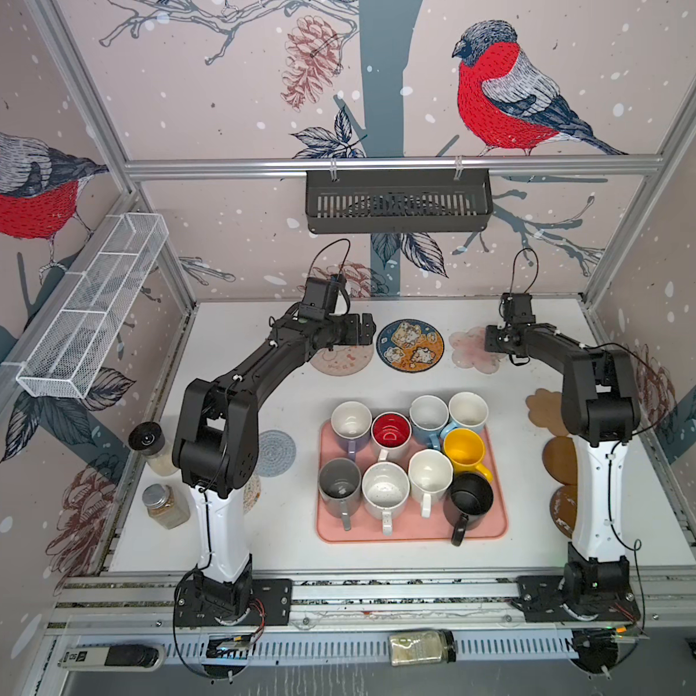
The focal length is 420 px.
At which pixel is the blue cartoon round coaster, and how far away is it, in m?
(413, 344), 1.131 m
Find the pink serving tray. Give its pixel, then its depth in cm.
(450, 489), 78.0 cm
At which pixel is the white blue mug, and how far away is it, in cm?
(468, 410), 92.6 cm
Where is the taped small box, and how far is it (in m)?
(406, 647), 0.672 m
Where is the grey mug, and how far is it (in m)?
(339, 481), 0.866 m
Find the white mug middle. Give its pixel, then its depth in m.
(431, 470), 0.809 m
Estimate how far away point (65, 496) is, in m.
0.78
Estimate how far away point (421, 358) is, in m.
1.09
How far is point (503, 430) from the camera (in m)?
0.97
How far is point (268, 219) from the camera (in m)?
1.08
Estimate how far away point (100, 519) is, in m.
0.88
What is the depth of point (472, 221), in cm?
94.6
